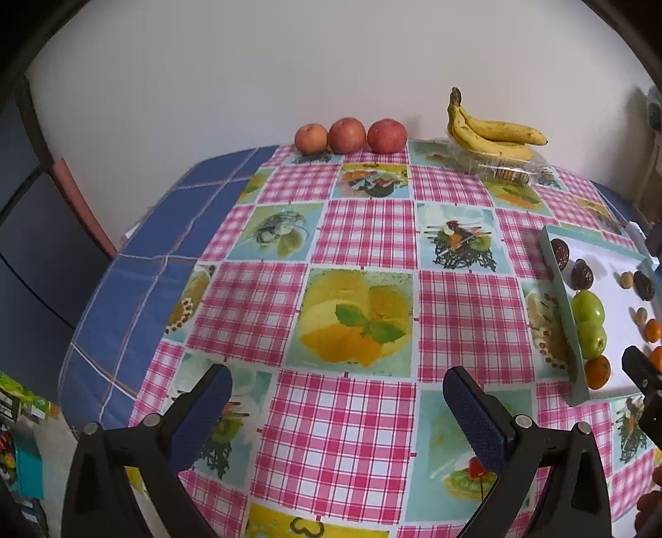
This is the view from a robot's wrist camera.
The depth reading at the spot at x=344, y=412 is 18.6cm.
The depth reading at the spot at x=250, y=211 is 36.4cm.
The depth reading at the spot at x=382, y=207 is 32.2cm.
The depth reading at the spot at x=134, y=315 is 27.9cm.
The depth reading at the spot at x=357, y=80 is 37.8cm.
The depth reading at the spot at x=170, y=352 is 23.8cm.
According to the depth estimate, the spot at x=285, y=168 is 42.7cm from the camera.
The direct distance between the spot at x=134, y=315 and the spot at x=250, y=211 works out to 23.8cm.
